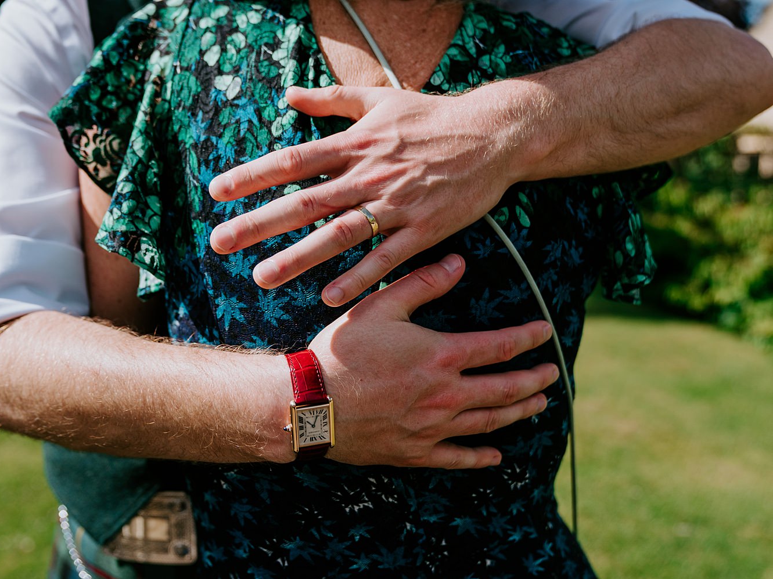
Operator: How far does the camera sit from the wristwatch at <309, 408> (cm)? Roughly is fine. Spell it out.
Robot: sixty-one centimetres
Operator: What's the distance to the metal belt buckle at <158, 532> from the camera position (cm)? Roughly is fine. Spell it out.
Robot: seventy-six centimetres
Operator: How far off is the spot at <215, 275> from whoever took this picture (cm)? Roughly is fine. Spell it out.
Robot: sixty-five centimetres
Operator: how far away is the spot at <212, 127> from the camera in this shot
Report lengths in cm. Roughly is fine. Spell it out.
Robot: sixty-three centimetres
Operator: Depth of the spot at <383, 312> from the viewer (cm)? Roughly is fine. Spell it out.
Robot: sixty-three centimetres
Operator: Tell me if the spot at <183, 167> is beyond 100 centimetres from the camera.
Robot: no
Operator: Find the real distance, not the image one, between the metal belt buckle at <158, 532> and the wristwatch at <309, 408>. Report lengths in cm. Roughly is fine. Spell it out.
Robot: twenty-one centimetres
